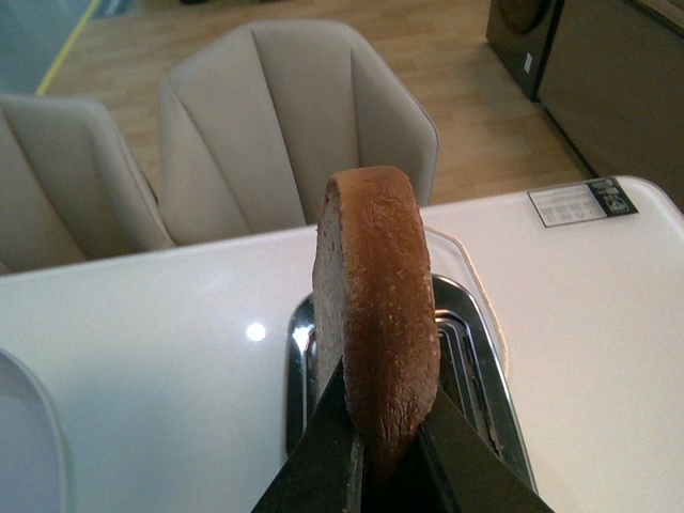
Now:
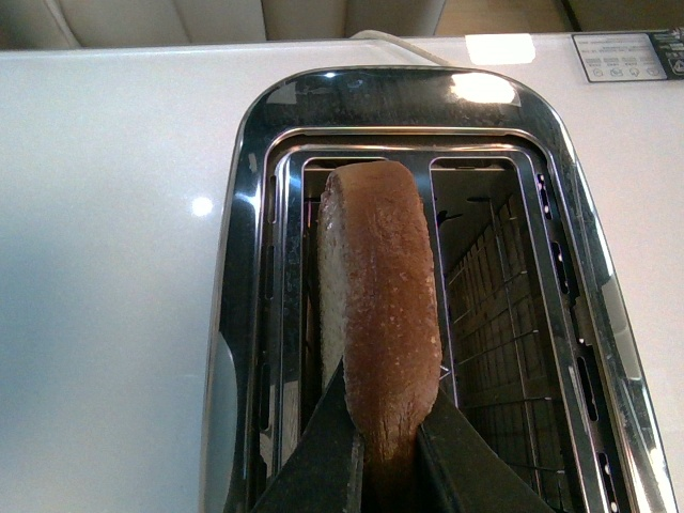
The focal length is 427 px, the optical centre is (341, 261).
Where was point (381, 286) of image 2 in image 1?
moved
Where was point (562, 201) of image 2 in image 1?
[474, 355]
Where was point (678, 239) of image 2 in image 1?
[633, 345]
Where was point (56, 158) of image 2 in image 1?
[163, 328]
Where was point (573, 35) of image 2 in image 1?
[528, 192]
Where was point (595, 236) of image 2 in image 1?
[498, 376]
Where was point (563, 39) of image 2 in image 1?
[521, 196]
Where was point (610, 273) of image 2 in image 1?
[504, 394]
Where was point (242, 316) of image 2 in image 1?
[300, 435]
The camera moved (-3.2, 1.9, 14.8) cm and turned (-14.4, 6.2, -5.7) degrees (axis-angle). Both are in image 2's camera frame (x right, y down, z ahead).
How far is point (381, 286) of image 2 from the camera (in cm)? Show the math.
Same point in image 1: it moved, so can't triangulate
Estimated depth ~ 7.6 cm
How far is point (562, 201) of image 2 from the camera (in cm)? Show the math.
Same point in image 1: (474, 355)
Lens distortion: small
Corrected for the turn = (474, 355) rotated by (14.4, -6.2, 5.7) degrees = (418, 255)
Parallax in x = 418 - 562 = -144 px
Pixels from centre = 418 - 341 = 77 px
Depth = (focal length * move right - pixels from centre * move ahead) / parallax = (427 * (-3.2) - 77 * 14.8) / (-144) = (-1366.4 - 1139.6) / (-144) = -2506 / (-144) = 17.4 cm
